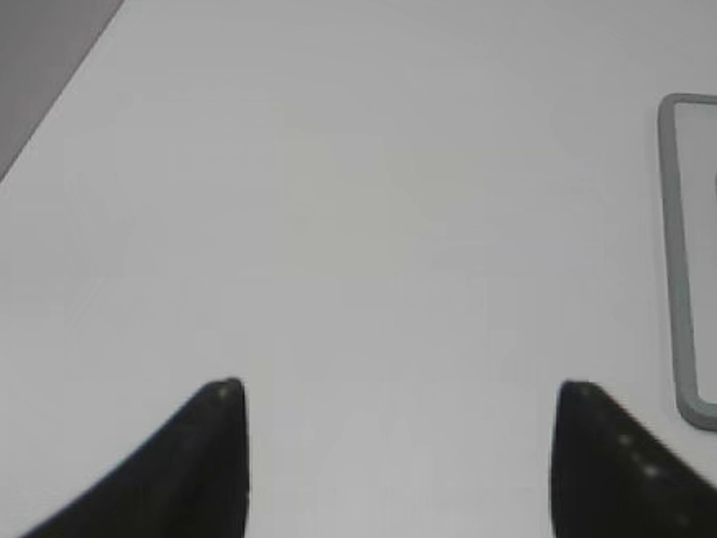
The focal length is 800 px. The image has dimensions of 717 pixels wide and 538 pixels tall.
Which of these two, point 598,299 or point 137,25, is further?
point 137,25

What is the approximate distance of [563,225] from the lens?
1.460 feet

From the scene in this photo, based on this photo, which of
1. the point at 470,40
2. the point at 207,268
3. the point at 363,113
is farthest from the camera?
the point at 470,40

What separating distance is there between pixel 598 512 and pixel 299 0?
56.0 centimetres

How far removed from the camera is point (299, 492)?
1.187 feet

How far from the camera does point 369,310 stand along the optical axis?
0.419 metres

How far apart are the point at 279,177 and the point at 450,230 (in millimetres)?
111

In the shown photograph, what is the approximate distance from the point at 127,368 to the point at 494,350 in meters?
0.183

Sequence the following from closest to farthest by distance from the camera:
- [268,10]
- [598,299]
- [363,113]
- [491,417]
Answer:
[491,417] → [598,299] → [363,113] → [268,10]

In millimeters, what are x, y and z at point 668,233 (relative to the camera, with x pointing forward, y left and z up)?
(429, -166, 19)

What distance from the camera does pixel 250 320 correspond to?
42.2cm

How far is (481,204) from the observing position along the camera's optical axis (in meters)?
0.459

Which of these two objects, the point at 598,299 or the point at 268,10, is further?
the point at 268,10

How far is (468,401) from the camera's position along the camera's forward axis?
0.383 meters

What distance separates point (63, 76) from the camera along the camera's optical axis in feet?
1.813

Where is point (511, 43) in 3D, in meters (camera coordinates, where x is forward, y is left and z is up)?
(0.551, -0.106, 0.157)

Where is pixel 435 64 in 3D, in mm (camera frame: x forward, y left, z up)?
(541, -53, 139)

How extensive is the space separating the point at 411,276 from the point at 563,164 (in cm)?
12.2

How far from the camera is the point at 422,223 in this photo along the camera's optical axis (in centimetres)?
45.3

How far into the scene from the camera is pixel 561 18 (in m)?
0.564

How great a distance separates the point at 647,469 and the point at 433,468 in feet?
0.922

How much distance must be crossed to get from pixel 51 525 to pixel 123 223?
1.330ft

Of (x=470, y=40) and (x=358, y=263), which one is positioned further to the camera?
(x=470, y=40)
